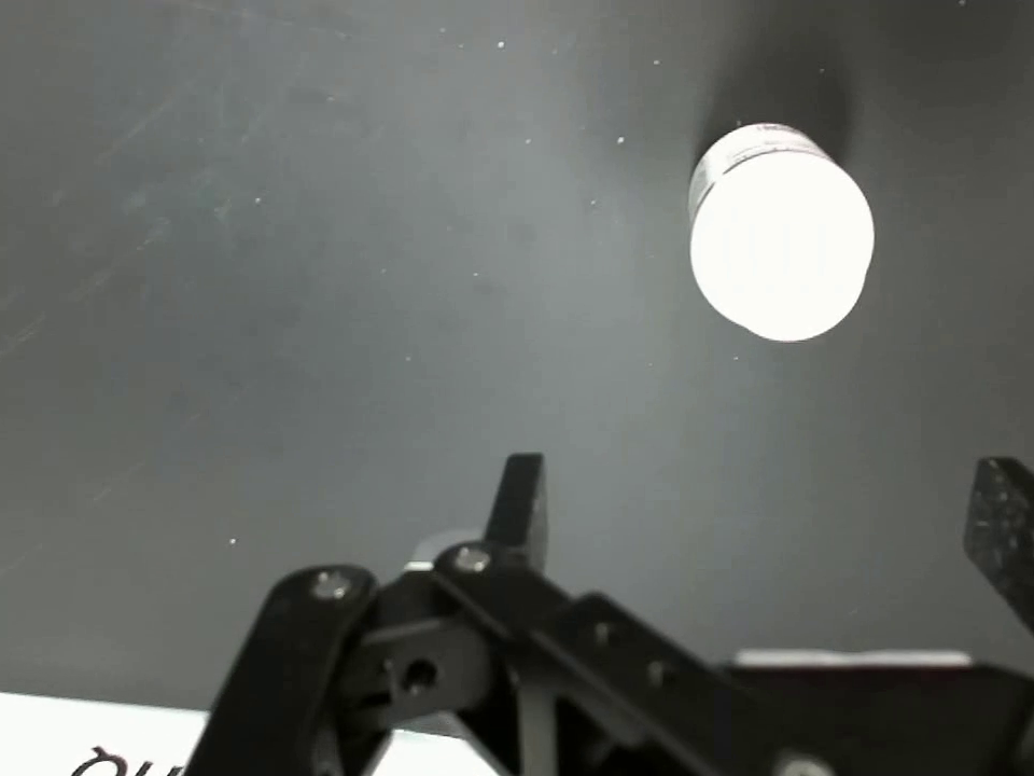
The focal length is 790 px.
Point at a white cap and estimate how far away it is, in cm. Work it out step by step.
Location: (780, 208)
Opposite edges: (692, 232), (872, 232)
Size in the image = 872 - 692 = 180 px
Real size ~ 5.4 cm
Depth = focal length * real size / size in the image = 790 * 5.4 / 180 = 23.7 cm
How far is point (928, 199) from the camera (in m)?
0.32
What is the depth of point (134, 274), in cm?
35.0
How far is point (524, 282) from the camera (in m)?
0.34
